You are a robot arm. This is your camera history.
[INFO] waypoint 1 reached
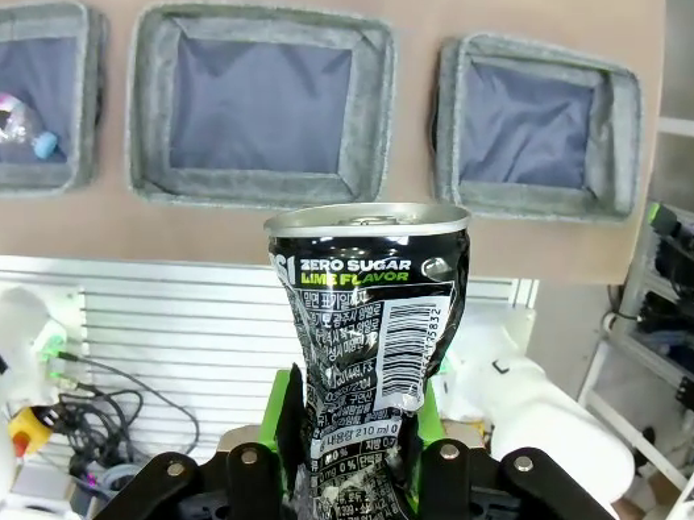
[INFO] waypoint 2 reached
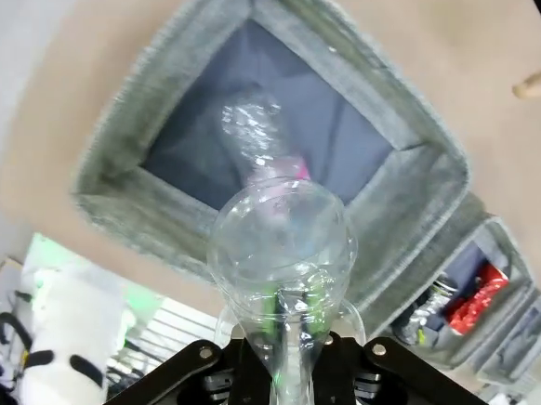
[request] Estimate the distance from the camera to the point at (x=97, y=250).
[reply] approximately 12.6 inches
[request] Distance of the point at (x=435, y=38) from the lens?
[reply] approximately 11.8 inches
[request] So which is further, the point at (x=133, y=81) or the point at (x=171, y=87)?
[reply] the point at (x=171, y=87)
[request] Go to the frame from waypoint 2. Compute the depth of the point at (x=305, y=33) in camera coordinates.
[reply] approximately 10.3 inches
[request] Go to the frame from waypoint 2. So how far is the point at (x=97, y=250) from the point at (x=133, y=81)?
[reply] approximately 8.1 inches
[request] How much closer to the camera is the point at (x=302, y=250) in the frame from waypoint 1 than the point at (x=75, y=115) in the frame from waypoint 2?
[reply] 6.0 inches
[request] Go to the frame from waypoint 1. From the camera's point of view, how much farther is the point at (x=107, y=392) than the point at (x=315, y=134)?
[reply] approximately 7.6 inches
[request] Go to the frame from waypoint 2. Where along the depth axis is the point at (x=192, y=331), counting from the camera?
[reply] approximately 22.6 inches
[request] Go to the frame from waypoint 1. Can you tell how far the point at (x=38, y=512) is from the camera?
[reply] approximately 28.5 inches
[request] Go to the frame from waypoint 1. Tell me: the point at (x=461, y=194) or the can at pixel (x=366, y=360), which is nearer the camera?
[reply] the can at pixel (x=366, y=360)
